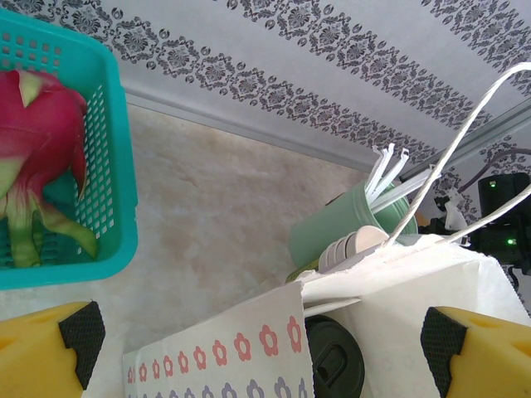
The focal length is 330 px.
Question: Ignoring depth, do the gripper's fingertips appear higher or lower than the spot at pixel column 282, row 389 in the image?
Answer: higher

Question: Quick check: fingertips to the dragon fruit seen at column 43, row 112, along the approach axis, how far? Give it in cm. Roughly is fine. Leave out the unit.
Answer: 22

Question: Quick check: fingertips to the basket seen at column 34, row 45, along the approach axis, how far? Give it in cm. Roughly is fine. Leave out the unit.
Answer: 29

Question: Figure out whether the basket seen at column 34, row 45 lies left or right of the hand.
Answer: left

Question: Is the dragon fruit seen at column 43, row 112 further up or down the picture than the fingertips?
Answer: up

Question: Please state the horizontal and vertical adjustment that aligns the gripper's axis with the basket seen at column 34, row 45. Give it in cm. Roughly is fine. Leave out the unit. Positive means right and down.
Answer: [-23, -7]

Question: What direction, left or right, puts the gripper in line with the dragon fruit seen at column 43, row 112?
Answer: left

